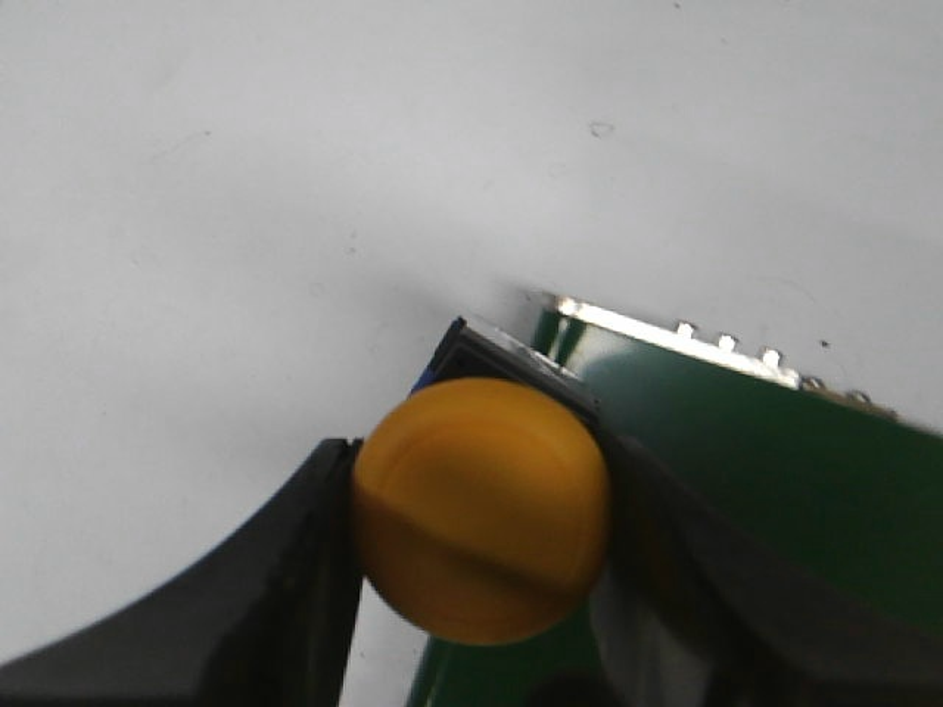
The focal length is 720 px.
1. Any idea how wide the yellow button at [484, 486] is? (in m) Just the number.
0.038
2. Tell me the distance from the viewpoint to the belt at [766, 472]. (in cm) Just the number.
22.1
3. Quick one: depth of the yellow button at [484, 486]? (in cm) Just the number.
10.7
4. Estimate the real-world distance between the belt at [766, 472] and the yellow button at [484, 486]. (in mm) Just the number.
146
